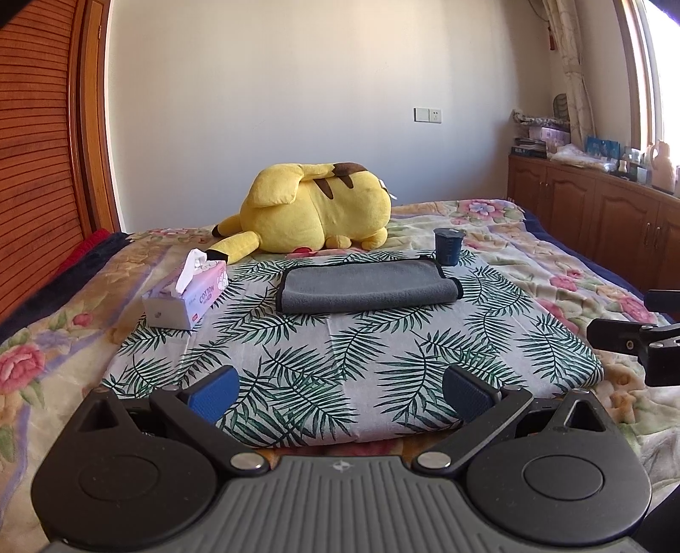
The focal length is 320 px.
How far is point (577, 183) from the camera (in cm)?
117.2
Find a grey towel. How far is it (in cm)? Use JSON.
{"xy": [365, 287], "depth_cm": 51.7}
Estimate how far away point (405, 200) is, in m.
1.802
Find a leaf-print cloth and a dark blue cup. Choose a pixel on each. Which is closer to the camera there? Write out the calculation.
Leaf-print cloth: pixel (340, 353), depth ≈ 38.6 cm
Dark blue cup: pixel (446, 246), depth ≈ 61.1 cm
Compare the depths: 38.6 < 61.1
Answer: leaf-print cloth
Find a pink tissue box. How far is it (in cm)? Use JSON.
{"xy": [186, 297], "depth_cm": 41.6}
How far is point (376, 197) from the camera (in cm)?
75.9
